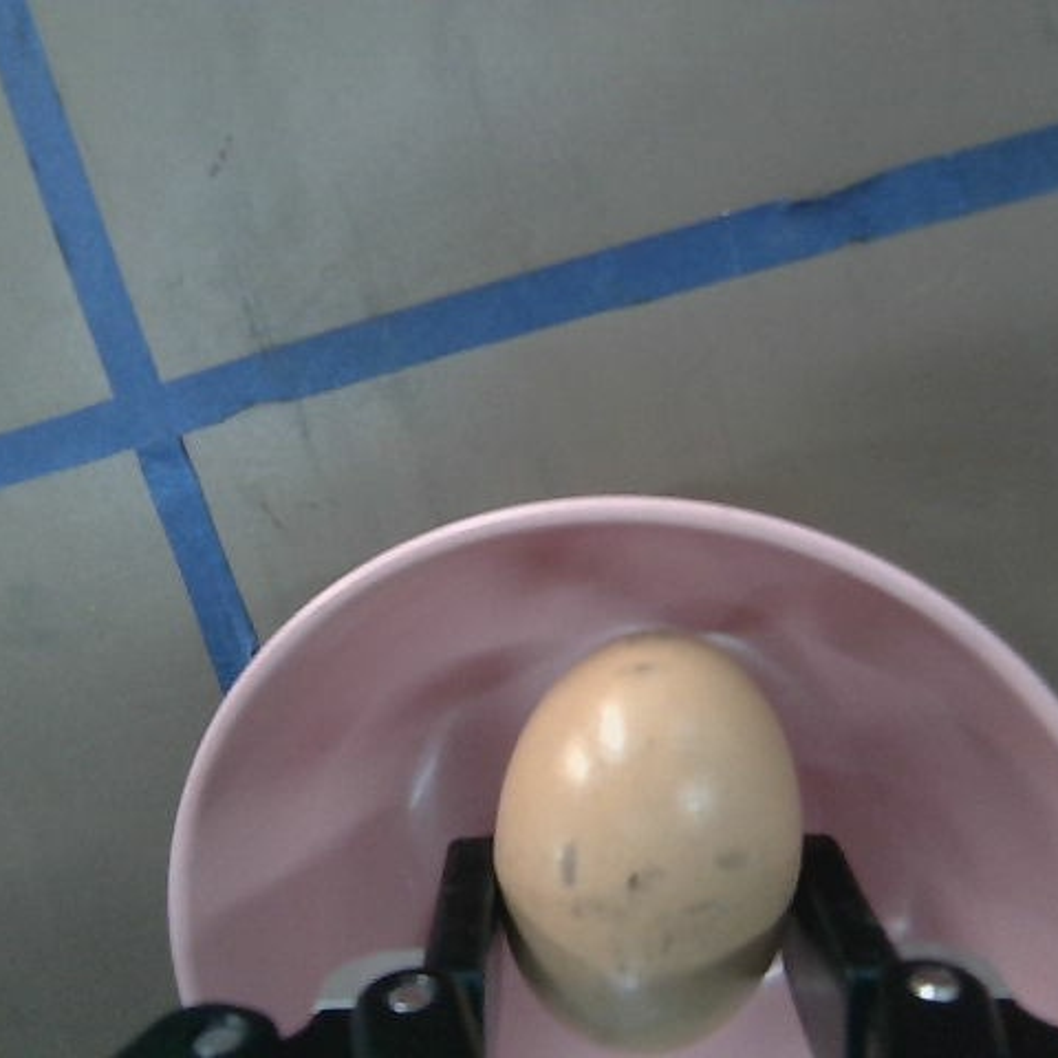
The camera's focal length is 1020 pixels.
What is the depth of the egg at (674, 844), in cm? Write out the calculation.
True size: about 4.1 cm
Endpoints: (496, 812), (797, 867)
Apparent size = sqrt((797 - 496)^2 + (867 - 812)^2) = 306 px
Distance = focal length * true size / apparent size = 1020 * 4.1 / 306 = 13.7 cm
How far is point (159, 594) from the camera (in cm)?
19.9
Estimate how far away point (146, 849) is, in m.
0.212
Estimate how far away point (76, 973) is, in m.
0.221
